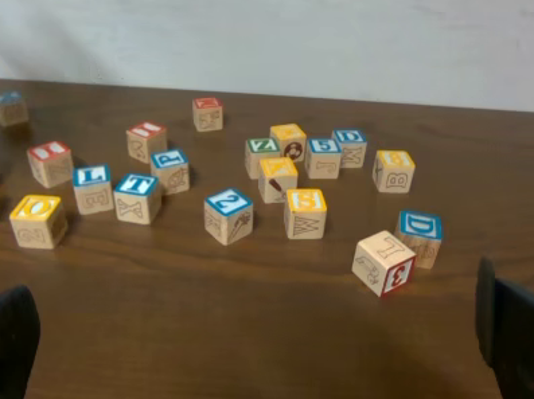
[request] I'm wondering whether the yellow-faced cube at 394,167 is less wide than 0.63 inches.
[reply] no
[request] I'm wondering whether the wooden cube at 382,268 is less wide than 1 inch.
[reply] no
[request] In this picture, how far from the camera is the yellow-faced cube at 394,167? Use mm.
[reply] 405 millimeters
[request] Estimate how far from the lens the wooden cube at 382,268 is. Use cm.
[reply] 30.1 centimeters
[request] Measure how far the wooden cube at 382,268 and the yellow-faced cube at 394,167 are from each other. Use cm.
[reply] 13.2 centimeters
